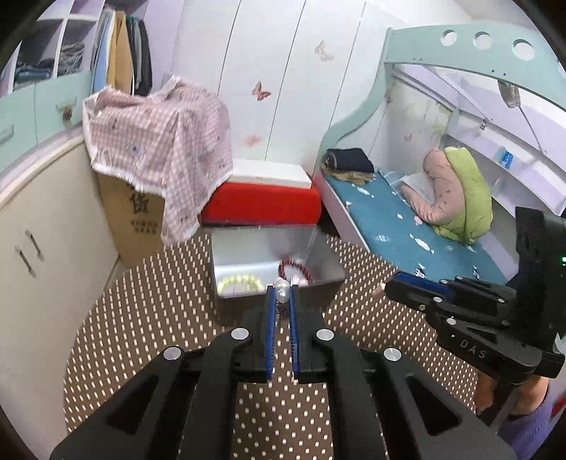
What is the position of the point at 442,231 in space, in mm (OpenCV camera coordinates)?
(1028, -33, 1150)

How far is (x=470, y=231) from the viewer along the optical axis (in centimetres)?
104.2

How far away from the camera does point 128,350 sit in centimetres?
17.3

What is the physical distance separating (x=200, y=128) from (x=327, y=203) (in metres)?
0.906

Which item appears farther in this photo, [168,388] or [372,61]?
[372,61]

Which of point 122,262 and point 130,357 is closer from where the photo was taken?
point 130,357

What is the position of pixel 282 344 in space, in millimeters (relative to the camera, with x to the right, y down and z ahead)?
(-2, 123, 231)

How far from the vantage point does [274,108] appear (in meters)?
1.302

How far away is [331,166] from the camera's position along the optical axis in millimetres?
1377

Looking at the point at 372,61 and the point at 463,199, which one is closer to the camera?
the point at 463,199

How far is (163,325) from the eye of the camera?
21.2cm

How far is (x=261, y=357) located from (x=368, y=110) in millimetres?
1721

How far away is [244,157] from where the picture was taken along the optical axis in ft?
4.921

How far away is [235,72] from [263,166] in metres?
0.695

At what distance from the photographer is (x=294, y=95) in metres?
1.254

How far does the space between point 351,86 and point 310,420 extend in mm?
1706

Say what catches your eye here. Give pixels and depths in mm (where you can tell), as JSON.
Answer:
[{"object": "pink checked cloth", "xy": [159, 141], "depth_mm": 615}, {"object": "bed", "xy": [406, 233], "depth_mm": 1067}, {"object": "red bench", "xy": [261, 203], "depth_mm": 1355}, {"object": "brown polka-dot table", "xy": [148, 311], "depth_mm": 219}, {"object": "pale yellow bead bracelet", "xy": [240, 282]}, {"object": "dark red bead bracelet", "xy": [296, 269]}]

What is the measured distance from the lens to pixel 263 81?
116.2 centimetres
